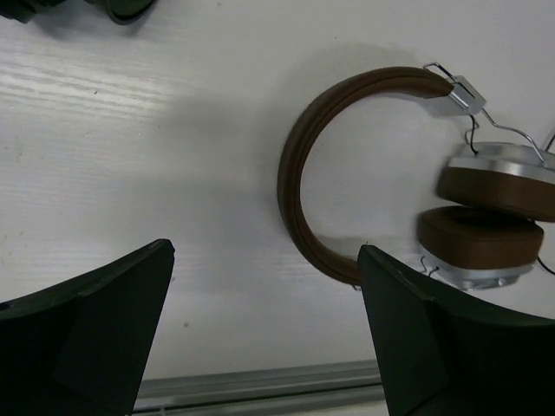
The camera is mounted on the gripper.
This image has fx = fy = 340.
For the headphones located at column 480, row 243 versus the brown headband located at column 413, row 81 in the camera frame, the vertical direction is down.
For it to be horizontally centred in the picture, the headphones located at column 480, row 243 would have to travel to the left.
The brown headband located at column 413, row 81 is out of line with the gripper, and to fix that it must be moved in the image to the left.
